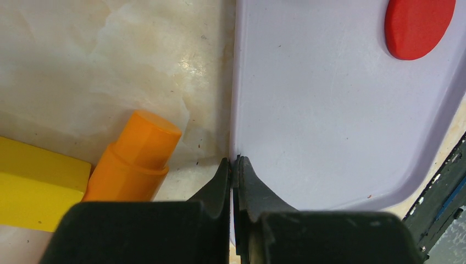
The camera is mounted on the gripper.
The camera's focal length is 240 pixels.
Query: If the image were flipped so that up becomes down, which side of the yellow block at (x=44, y=177) would the orange cylinder at (x=131, y=169) be on, right or left?
Result: right
Query: Which way, right or left in the camera's view, would the orange cylinder at (x=131, y=169) move if kicked on the side turned toward the yellow block at (x=44, y=177)?
Result: right
